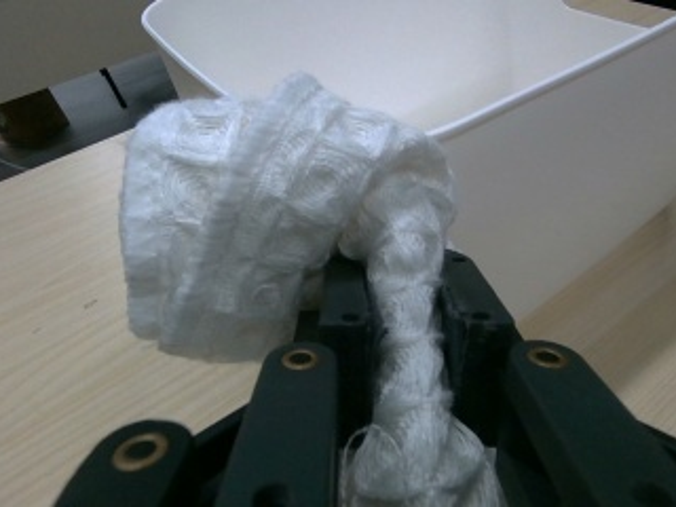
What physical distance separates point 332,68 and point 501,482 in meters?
0.285

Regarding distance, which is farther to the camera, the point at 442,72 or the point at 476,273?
the point at 442,72

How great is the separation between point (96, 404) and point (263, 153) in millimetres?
216

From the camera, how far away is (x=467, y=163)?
13.2 cm

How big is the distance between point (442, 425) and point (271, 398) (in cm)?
3.0

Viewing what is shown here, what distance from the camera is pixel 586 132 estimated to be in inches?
6.71

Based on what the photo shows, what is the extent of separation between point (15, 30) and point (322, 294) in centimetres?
165.0

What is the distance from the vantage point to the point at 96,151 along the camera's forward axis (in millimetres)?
427

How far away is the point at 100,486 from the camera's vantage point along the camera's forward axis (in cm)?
5.2

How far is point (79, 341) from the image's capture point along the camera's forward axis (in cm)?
27.1

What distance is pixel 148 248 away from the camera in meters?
0.081

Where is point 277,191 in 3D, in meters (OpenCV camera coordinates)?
(-0.010, -0.011, 0.079)

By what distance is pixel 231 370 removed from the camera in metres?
0.243

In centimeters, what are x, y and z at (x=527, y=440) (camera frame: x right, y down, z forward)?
(2.8, 2.8, 6.7)

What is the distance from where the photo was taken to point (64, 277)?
312 millimetres

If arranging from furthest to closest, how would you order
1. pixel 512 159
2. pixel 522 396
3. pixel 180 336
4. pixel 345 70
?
1. pixel 345 70
2. pixel 512 159
3. pixel 180 336
4. pixel 522 396

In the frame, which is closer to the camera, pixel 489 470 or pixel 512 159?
pixel 489 470

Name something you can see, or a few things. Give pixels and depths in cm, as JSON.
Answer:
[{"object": "white cloth", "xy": [271, 231], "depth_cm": 8.2}]
